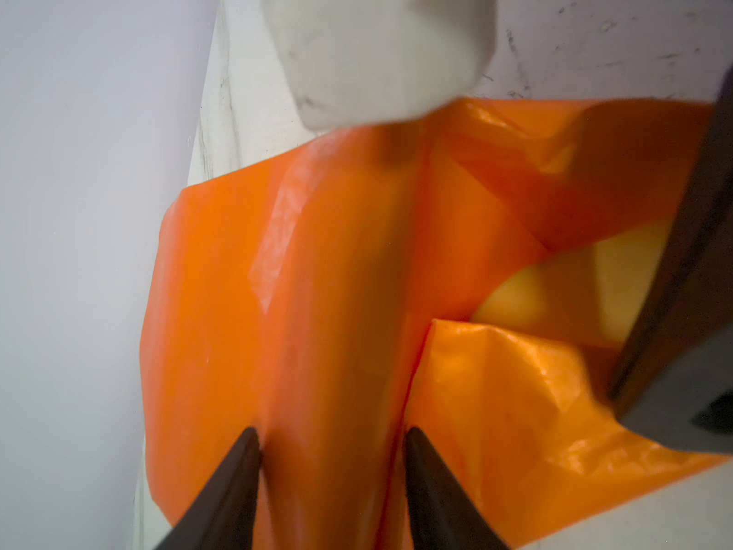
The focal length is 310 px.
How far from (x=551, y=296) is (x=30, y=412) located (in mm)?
451

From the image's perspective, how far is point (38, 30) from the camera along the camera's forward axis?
0.247 metres

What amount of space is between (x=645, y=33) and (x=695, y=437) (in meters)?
0.117

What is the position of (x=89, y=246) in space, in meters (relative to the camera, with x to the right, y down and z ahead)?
(-0.292, -0.028, 0.295)

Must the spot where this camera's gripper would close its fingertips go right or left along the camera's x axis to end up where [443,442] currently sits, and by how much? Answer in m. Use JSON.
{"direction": "right", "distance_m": 0.036}

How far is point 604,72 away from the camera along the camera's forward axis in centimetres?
11.9

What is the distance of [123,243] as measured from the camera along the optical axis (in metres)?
0.317

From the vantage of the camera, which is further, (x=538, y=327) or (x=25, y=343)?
(x=25, y=343)

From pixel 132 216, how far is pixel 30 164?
9.0 centimetres

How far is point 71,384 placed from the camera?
29.9 cm

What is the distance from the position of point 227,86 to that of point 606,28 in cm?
30.9

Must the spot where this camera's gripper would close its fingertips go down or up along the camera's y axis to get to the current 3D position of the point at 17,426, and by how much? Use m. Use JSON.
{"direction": "down", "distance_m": 0.091}

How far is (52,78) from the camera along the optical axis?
0.258m

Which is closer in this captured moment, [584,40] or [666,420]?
[666,420]

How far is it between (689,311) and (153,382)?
0.590 ft

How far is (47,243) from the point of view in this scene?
0.271m

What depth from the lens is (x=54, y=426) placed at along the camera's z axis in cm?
29.3

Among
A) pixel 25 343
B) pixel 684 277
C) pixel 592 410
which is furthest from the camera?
pixel 25 343

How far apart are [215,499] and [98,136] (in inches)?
14.78

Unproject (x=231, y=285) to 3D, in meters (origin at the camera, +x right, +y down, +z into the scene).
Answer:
(-0.051, 0.004, 0.110)

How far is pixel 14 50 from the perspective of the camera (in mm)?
238

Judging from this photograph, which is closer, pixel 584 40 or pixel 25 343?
pixel 584 40

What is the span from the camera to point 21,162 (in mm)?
251

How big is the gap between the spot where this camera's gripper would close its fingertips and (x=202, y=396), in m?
0.057

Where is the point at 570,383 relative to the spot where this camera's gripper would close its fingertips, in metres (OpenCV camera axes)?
(0.070, -0.020, 0.003)

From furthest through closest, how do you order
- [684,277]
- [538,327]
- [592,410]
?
[538,327]
[592,410]
[684,277]

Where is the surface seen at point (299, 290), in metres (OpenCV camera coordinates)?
(-0.019, 0.004, 0.084)
